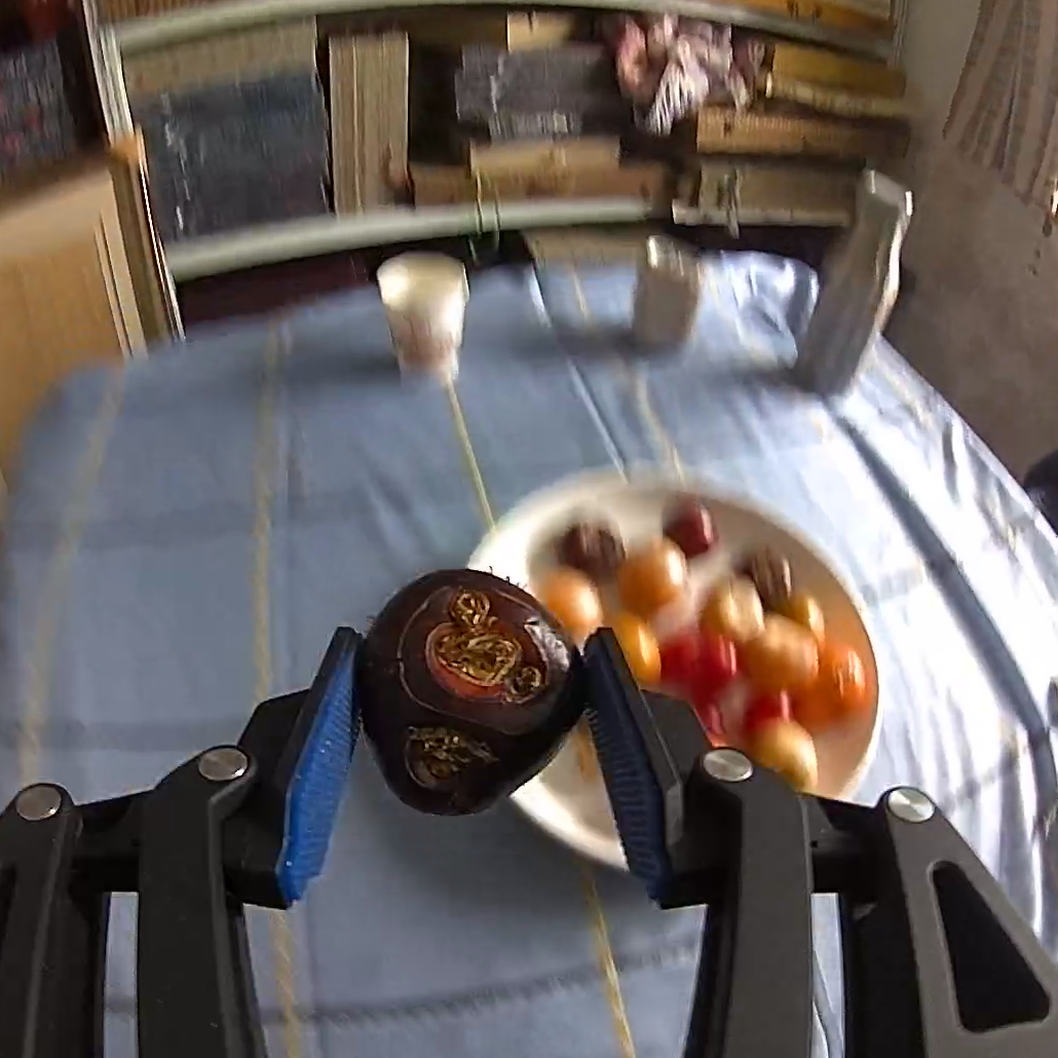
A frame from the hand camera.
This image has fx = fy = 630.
if the fingers only open to 1.2in, is the paper cup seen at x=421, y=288 too wide for them? Write 1 for yes and 0 for no.
=> 1
When the paper cup is moved to the tall silver bottle, does it go right or left in the photo?
=> right
The tall silver bottle is the destination. Which way should the white plate seen at x=564, y=802 be pushed: left or right?
=> right
hey, quick one: if someone slid the white plate seen at x=564, y=802 over to the paper cup, would it be getting closer to the camera or farther from it?
=> farther
Which is it in the photo: is the paper cup up or down from the white plate seen at x=564, y=802?
=> up
Say whether the tall silver bottle appears up or down from the white plate seen at x=564, y=802 in the image.
=> up
